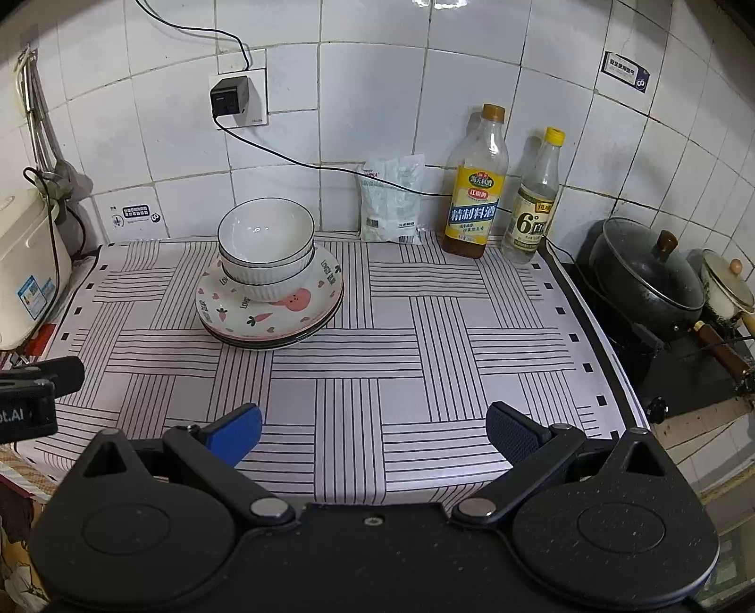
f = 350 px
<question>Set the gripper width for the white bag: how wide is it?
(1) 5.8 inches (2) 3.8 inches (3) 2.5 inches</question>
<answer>(2)</answer>
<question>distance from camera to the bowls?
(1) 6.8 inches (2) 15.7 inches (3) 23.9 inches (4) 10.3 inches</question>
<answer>(2)</answer>
